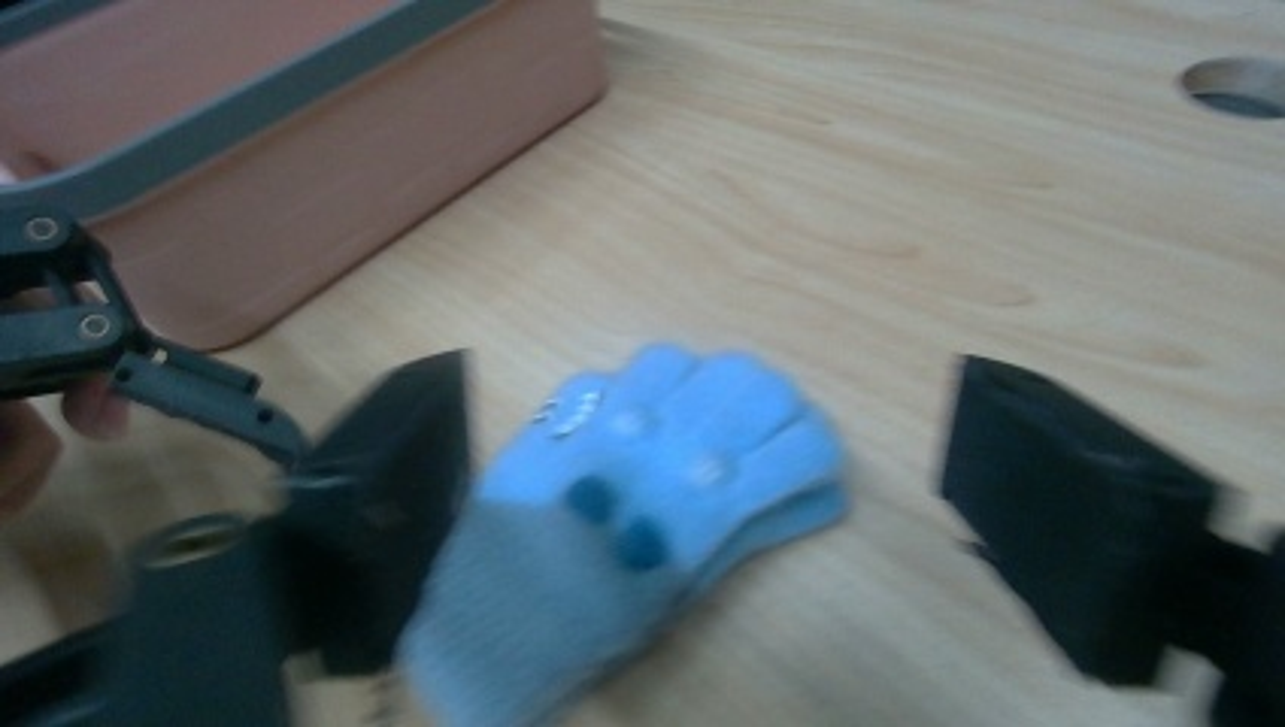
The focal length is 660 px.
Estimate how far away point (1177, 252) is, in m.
0.23
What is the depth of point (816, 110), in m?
0.32
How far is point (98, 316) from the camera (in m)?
0.17
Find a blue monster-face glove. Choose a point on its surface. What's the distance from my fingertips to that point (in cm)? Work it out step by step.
Where the fingertips would meet: at (693, 401), depth ≈ 11.2 cm
Blue monster-face glove: at (671, 468), depth ≈ 19.0 cm
Ahead = object depth - fingertip depth = 19.0 - 11.2 = 7.8 cm
Right of the fingertips ≈ 0.0 cm
Down from the fingertips ≈ 2.4 cm
Straight-line distance = sqrt(ahead^2 + right^2 + down^2) = sqrt(7.8^2 + 0.0^2 + 2.4^2) = 8.2 cm
